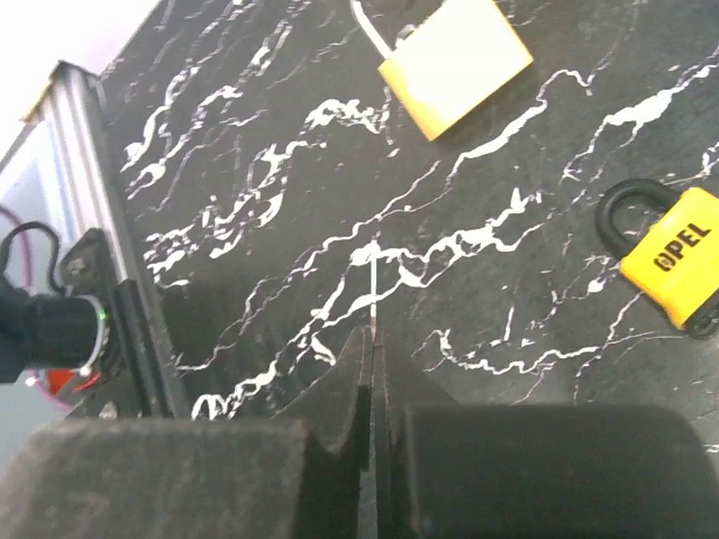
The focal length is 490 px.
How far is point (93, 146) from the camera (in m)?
0.489
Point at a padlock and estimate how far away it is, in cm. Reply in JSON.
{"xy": [700, 263], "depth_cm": 18.1}
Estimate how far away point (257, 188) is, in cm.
35.3
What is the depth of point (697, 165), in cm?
21.0
